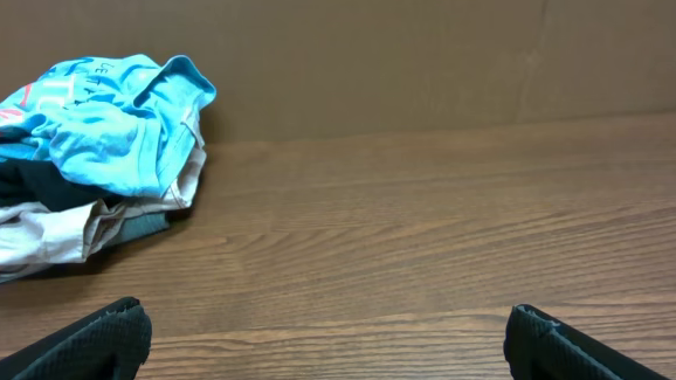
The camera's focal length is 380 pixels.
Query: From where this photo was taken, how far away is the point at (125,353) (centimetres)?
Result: 8.5
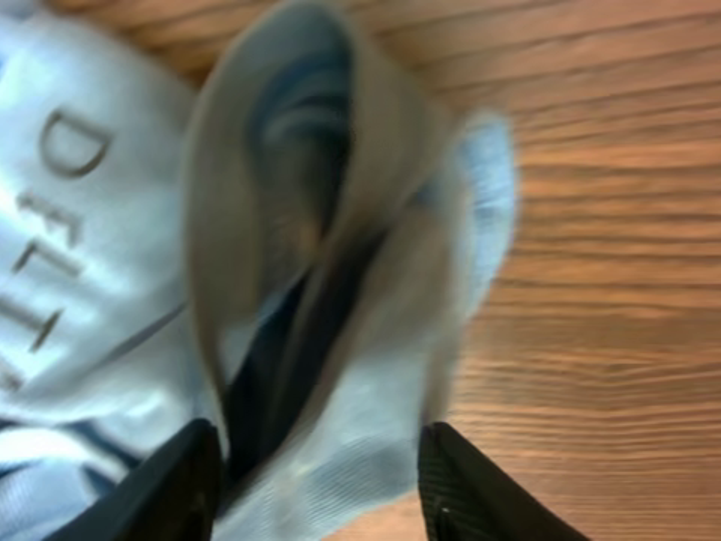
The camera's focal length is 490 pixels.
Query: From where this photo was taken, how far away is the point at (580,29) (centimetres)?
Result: 12.7
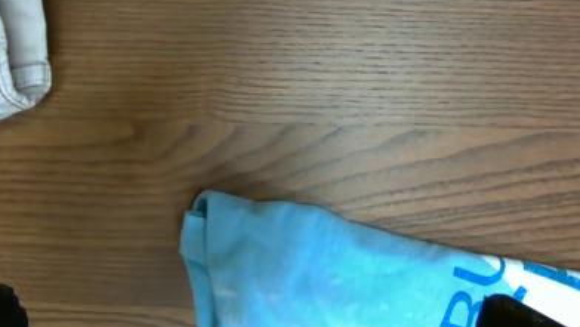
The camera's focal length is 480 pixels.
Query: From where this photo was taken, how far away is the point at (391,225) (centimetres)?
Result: 31.9
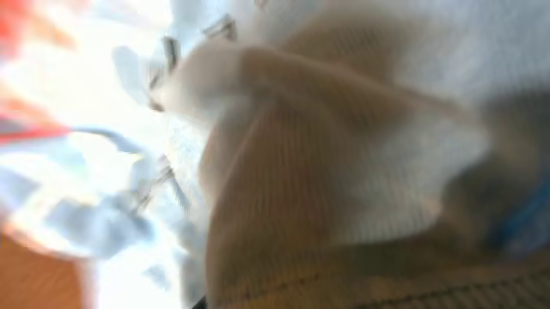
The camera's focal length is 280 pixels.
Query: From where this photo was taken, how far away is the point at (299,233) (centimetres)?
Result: 7.5
